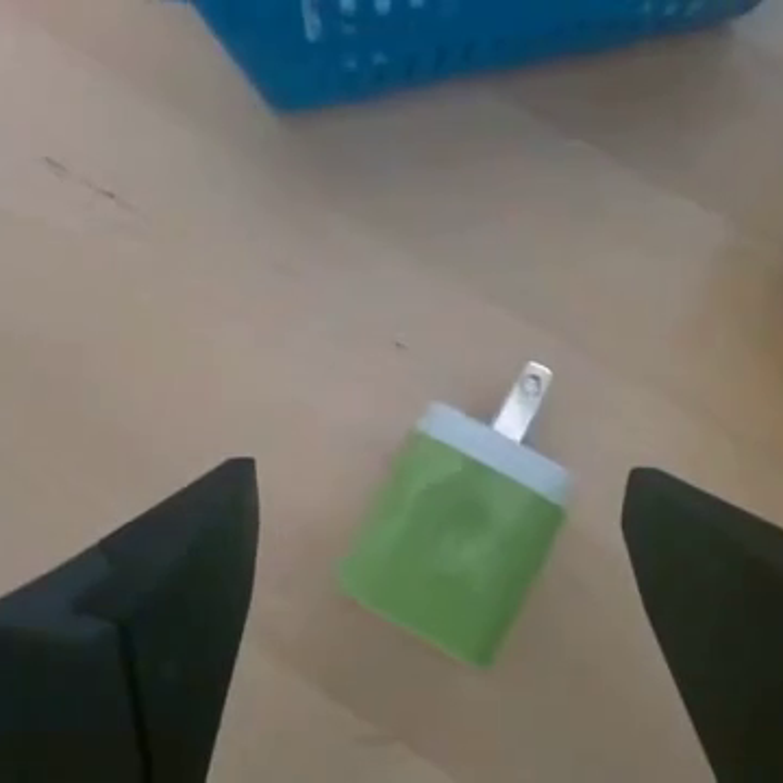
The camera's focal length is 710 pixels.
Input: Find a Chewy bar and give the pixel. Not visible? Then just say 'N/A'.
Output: N/A
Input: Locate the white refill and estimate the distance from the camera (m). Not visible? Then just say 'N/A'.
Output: N/A
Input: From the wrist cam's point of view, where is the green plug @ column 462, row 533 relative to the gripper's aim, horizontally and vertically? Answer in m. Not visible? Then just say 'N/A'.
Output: Right: 0.001 m / down: 0.011 m.
